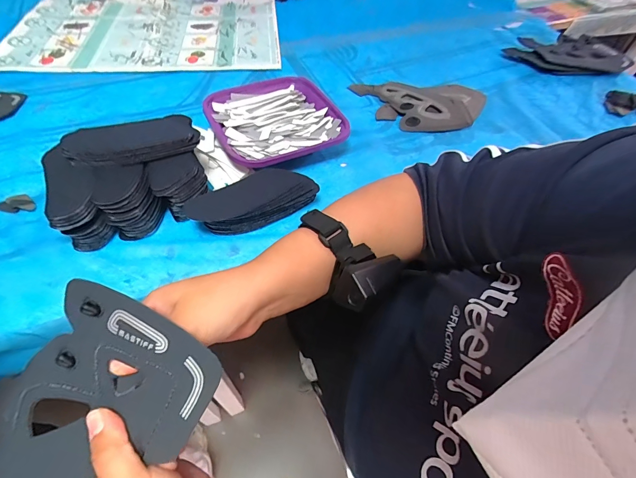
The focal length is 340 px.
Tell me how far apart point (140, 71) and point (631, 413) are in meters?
0.787

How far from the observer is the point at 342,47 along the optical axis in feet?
2.474

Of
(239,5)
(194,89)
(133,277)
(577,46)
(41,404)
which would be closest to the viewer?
(41,404)

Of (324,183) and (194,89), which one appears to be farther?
(194,89)

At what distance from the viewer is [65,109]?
0.567m

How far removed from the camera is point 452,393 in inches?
10.36

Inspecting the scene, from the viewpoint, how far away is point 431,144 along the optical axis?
552 millimetres

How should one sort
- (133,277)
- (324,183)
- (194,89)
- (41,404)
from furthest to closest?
(194,89)
(324,183)
(133,277)
(41,404)

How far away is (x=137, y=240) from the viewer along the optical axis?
40.5 cm

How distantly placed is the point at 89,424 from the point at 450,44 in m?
0.955

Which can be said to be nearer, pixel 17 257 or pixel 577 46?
pixel 17 257

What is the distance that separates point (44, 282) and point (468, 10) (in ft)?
3.791

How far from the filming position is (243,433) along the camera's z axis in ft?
3.119

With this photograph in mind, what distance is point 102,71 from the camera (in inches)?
25.47

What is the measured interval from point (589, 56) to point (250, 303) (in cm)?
95.1

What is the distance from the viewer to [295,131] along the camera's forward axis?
49.8cm

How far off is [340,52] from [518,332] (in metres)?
0.699

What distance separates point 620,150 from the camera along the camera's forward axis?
21.9 cm

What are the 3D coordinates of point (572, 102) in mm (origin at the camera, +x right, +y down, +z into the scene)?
(496, -265, 658)

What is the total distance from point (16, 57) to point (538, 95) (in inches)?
40.41

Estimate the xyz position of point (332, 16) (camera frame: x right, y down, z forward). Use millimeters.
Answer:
(37, -568, 865)

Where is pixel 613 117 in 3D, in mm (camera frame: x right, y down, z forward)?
(543, -223, 622)

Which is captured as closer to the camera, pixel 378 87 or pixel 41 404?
pixel 41 404
